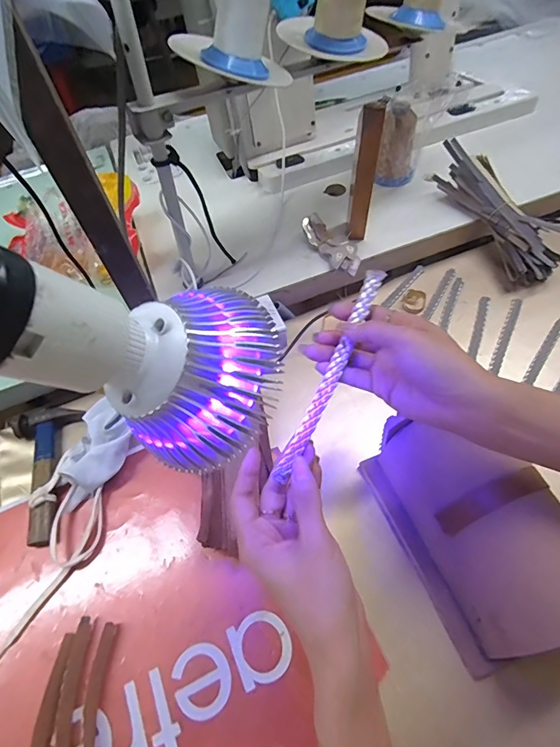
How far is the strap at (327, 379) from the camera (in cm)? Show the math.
Opposite edges: (381, 270), (278, 483)
True size ≈ 18.9 cm
Apparent size = √((381 - 278)² + (483 - 270)²) = 237 px
Focal length ≈ 410 px
Depth = focal length · true size / apparent size = 410 · 18.9 / 237 = 32.7 cm
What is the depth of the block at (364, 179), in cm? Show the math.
Opposite edges: (374, 101), (352, 240)
True size ≈ 18.5 cm
Apparent size = √((374 - 352)² + (240 - 101)²) = 141 px
Depth = focal length · true size / apparent size = 410 · 18.5 / 141 = 53.8 cm
